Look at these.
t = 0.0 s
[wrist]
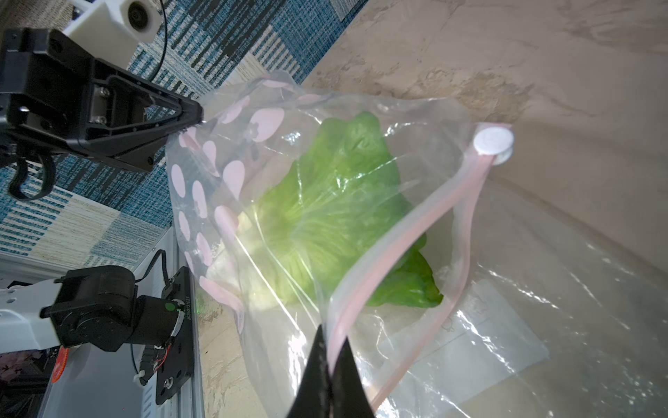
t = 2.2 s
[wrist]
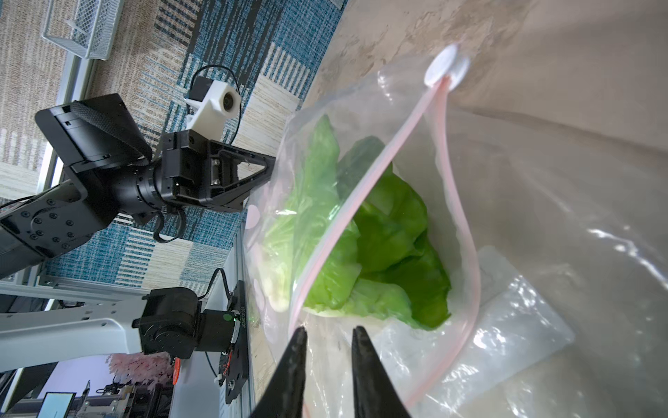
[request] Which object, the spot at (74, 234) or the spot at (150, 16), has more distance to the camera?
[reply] the spot at (150, 16)
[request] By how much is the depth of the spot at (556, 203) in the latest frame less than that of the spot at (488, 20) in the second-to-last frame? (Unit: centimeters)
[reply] 16.9 cm
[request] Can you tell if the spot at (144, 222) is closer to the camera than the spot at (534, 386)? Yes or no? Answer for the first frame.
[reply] no
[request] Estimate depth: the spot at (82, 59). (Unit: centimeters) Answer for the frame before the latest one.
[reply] 17.4 cm
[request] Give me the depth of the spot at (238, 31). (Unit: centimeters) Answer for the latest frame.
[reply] 51.1 cm
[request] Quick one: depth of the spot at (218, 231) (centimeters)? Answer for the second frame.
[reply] 68.9 cm
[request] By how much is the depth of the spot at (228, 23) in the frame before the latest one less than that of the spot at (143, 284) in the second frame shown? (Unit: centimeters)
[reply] 19.2 cm
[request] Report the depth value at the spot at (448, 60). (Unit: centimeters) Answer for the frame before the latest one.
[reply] 29.6 cm
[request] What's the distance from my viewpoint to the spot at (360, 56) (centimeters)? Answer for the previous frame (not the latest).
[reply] 42.6 cm
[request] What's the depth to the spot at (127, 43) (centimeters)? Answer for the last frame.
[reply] 46.0 cm
